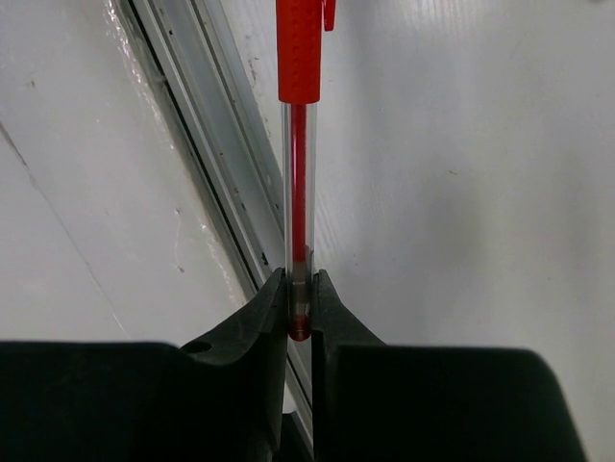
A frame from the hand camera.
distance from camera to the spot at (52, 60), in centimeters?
26cm
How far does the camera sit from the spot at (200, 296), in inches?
13in
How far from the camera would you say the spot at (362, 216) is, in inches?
10in
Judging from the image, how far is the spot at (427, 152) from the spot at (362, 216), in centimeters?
6cm
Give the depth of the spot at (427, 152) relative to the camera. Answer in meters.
0.23m
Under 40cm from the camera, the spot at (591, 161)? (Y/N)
Y
